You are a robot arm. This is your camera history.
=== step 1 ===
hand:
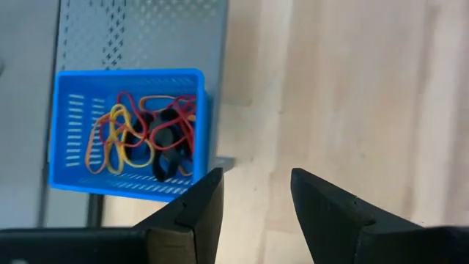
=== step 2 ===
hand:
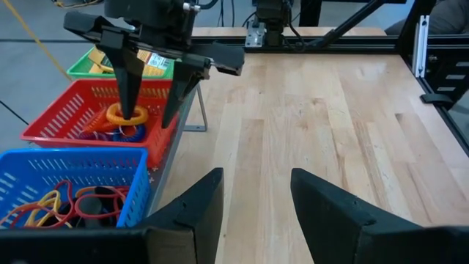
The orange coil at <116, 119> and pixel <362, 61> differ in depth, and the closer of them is the orange coil at <116, 119>.
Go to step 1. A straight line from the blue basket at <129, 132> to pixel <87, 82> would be 62 mm long.
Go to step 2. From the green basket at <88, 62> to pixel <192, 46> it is 200 mm.
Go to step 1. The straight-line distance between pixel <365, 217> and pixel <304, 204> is 30 mm.
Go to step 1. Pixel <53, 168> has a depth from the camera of 224 mm.
